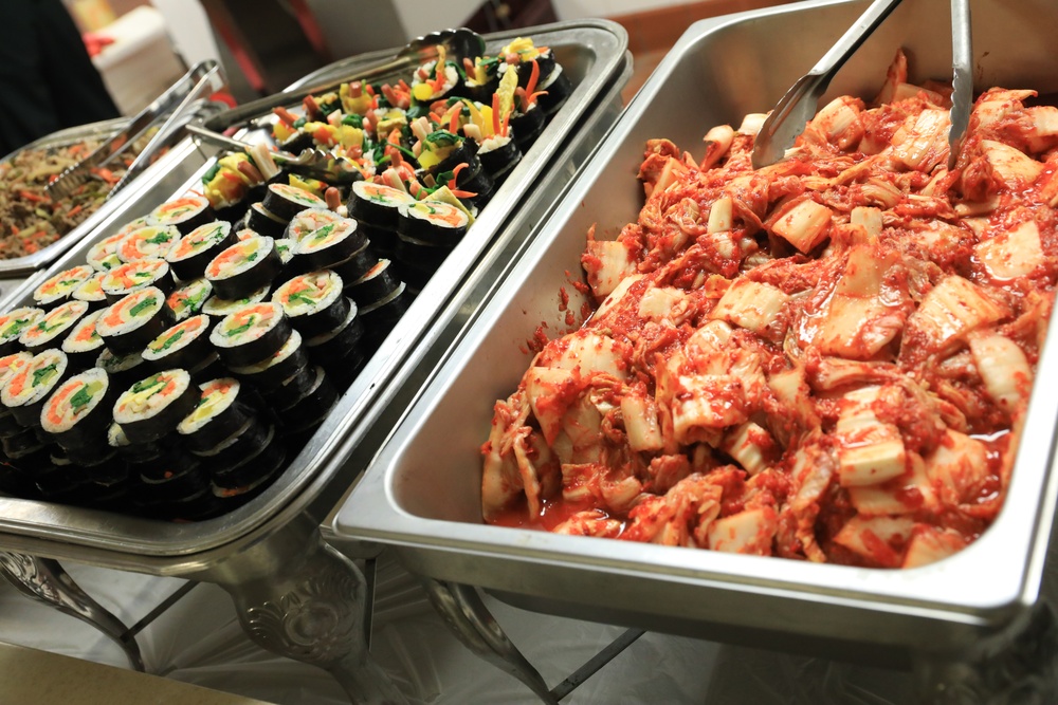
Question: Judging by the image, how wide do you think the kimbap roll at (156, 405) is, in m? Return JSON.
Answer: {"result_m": 0.043}

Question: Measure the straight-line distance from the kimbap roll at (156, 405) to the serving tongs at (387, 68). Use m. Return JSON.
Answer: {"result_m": 0.372}

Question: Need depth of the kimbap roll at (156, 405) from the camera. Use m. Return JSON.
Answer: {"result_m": 0.565}

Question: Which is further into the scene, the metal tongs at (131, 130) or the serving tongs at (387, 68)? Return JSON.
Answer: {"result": "metal tongs"}

